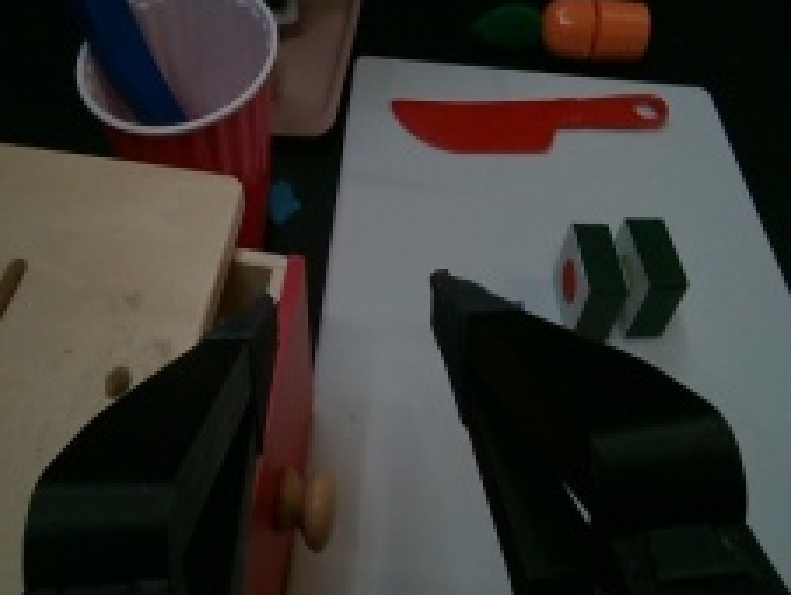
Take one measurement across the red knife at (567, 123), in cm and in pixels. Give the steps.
Actual span ≈ 17.7 cm
Edges: (408, 126), (663, 122)
Span in pixels = √((663 - 408)² + (126 - 122)²) = 255 px
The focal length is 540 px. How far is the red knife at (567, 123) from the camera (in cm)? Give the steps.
Depth = focal length · actual span / span in pixels = 540 · 17.7 / 255 = 37.5 cm
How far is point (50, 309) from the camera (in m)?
0.181
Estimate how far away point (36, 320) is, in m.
0.179
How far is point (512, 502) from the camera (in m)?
0.107
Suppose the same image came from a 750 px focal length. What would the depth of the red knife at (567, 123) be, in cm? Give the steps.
Depth = focal length · actual span / span in pixels = 750 · 17.7 / 255 = 52.1 cm
